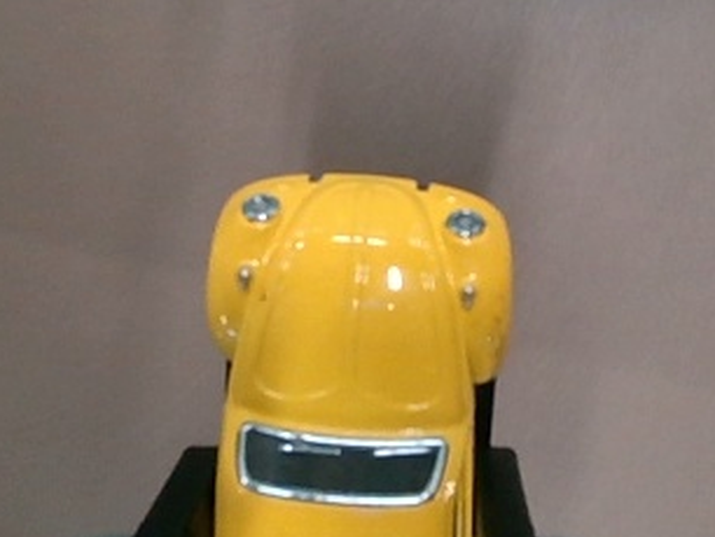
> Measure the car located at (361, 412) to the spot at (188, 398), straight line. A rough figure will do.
~13 cm
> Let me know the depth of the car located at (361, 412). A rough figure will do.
It's 14 cm away.
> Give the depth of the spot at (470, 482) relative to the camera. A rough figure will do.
Approximately 14 cm.
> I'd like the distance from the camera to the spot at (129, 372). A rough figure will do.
About 26 cm from the camera.
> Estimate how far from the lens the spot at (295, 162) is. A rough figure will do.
Around 24 cm.
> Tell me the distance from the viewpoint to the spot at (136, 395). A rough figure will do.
Looks like 26 cm.
